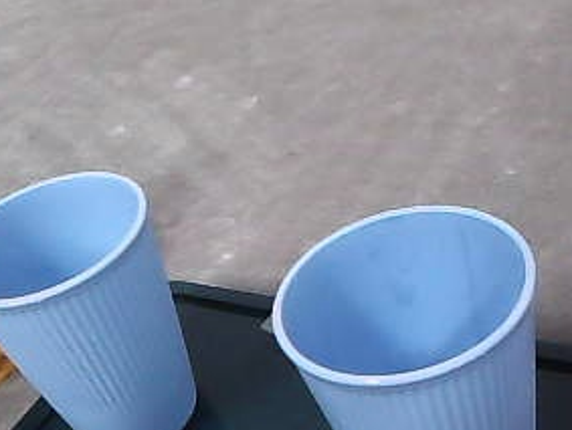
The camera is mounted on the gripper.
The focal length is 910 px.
> From this vantage point, how far off is pixel (370, 142)? Measure in centimetres.
Pixel (370, 142) appears at a camera distance of 56.4 cm.
> Which one is less deep in the scene, pixel (419, 412) or pixel (425, 334)?
Comparing pixel (419, 412) with pixel (425, 334), the nearer to the camera is pixel (419, 412).
> how far away is pixel (538, 259) from the camera in this shot
Measure in centimetres.
The distance from the camera to pixel (538, 259) is 43.8 cm.
